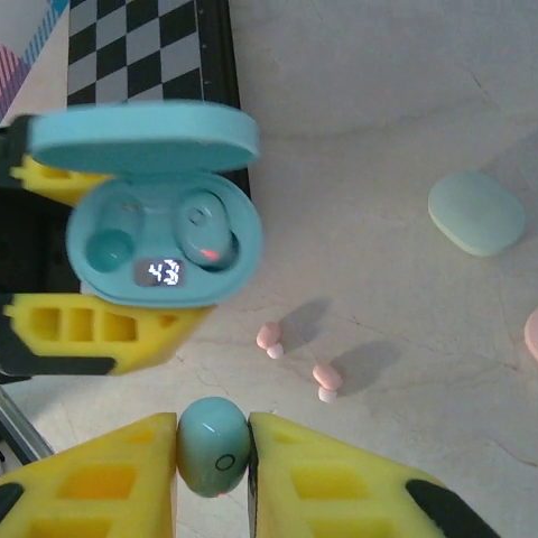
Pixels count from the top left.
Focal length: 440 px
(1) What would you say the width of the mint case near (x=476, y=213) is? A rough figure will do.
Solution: 0.06 m
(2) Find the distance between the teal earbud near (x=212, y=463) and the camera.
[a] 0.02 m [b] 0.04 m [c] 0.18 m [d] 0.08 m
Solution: d
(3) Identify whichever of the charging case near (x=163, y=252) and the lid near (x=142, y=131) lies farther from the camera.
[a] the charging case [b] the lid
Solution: a
